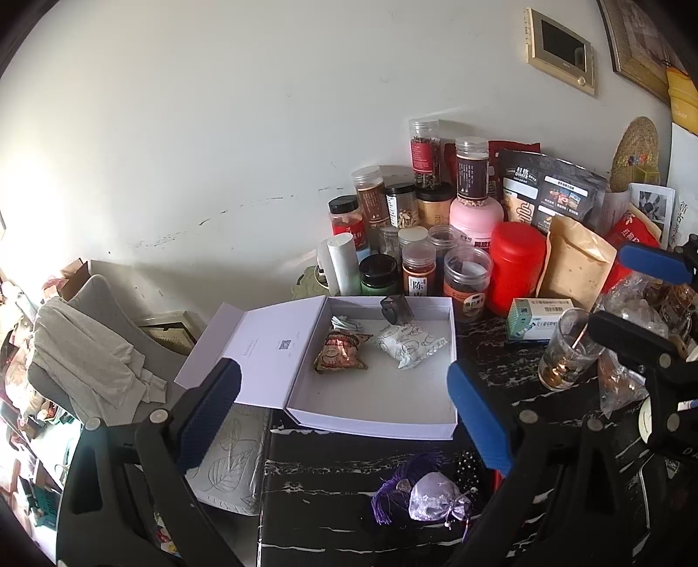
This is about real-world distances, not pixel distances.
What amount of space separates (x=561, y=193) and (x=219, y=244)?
0.76m

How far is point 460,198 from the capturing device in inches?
17.30

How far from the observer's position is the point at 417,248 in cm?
45.6

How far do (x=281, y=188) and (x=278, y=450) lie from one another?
50.7 centimetres

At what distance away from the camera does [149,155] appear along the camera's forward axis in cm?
47.3

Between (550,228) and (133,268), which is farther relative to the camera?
(133,268)

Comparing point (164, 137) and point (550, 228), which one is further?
point (164, 137)

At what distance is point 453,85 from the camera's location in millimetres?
397

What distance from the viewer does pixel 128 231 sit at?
0.60 m

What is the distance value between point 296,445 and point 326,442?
0.04 meters

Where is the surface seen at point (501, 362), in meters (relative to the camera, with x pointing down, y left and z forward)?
(0.135, -0.258, 0.373)

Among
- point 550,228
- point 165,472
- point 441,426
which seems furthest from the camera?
point 550,228

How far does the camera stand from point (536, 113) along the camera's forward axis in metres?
0.40

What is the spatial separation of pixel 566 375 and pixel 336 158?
56.6 cm

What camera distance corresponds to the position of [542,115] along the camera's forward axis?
0.40 meters

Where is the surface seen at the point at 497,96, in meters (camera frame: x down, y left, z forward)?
(-0.389, -0.325, 0.396)

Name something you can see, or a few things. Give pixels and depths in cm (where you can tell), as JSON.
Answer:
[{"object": "glass cup", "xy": [567, 349]}, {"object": "coiled cord", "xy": [345, 323]}, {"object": "open white box", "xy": [371, 421]}, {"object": "black marbled table", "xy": [340, 524]}, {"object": "small dark cap", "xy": [397, 310], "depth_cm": 42.1}, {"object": "red canister", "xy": [517, 266], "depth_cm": 36.4}]

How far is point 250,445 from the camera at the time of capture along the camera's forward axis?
24.09 inches
